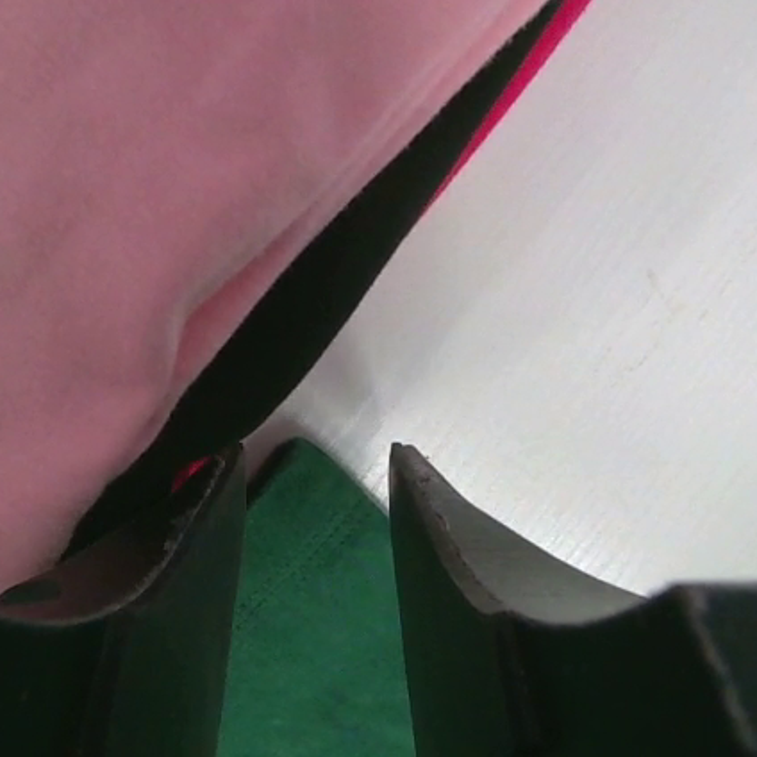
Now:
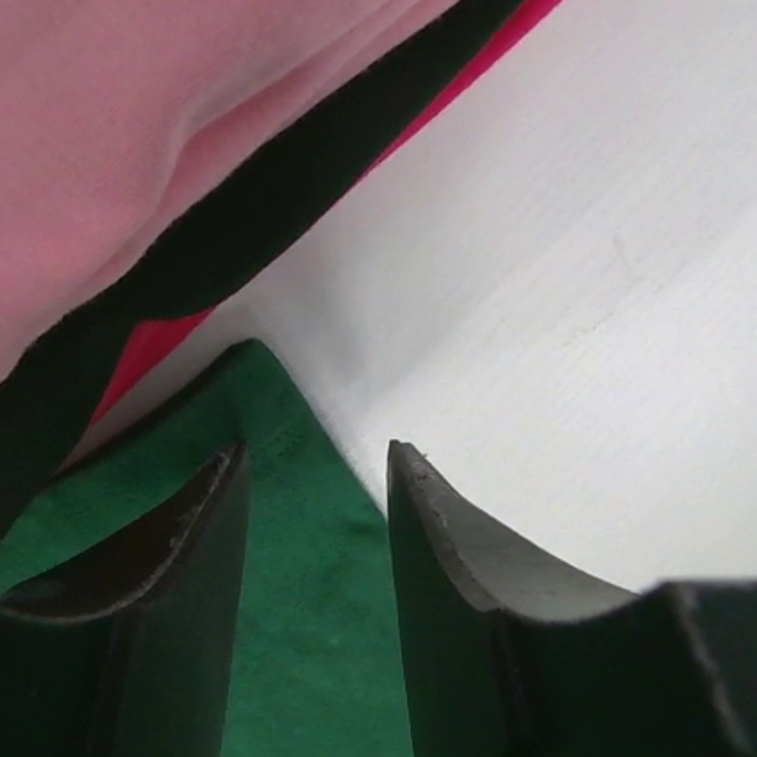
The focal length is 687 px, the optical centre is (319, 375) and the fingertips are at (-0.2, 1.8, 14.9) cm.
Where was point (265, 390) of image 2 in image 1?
[318, 486]
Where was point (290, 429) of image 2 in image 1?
[347, 517]
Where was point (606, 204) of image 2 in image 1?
[632, 240]
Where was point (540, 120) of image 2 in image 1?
[547, 173]
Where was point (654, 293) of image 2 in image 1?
[699, 319]
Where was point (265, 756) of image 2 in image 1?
out of view
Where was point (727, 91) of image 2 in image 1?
[741, 105]
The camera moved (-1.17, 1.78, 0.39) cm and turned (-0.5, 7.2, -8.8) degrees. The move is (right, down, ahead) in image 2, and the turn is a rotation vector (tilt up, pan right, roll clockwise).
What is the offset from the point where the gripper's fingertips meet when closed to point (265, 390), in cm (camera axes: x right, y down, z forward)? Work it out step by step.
In image 1: (318, 486)
Lens distortion: small
Without the rotation = (318, 486) rotated by (0.5, -7.2, 8.8) degrees = (215, 473)
Disparity in y = 473 - 390 = 83 px
Pixels from centre = 473 - 375 = 98 px
Depth = (focal length * move down - pixels from centre * move ahead) / disparity = (687 * 1.78 - 98 * 0.39) / 83 = (1222.86 - 38.22) / 83 = 1184.64 / 83 = 14.3 cm
Right of the camera = (x - centre x) * depth / focal length = (265 - 319) * 14.3 / 687 = -1.1 cm
Down from the camera = (y - centre y) * depth / focal length = (390 - 375) * 14.3 / 687 = 0.3 cm
From the fingertips = (right, down, depth) - fingertips = (-1.1, 0.3, 14.3) - (-0.2, 1.8, 14.9) = (-0.9, -1.5, -0.6) cm
Between the fingers? maybe
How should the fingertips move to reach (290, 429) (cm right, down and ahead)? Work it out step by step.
In image 1: (347, 517)
Lens distortion: small
Without the rotation = (347, 517) rotated by (0.5, -7.2, 8.8) degrees = (239, 507)
Disparity in y = 507 - 429 = 78 px
Pixels from centre = 507 - 375 = 132 px
Depth = (focal length * move down - pixels from centre * move ahead) / disparity = (687 * 1.78 - 132 * 0.39) / 78 = (1222.86 - 51.48) / 78 = 1171.38 / 78 = 15.0 cm
Right of the camera = (x - centre x) * depth / focal length = (290 - 319) * 15.0 / 687 = -0.6 cm
Down from the camera = (y - centre y) * depth / focal length = (429 - 375) * 15.0 / 687 = 1.2 cm
From the fingertips = (right, down, depth) - fingertips = (-0.6, 1.2, 15.0) - (-0.2, 1.8, 14.9) = (-0.4, -0.6, 0.1) cm
Between the fingers? yes
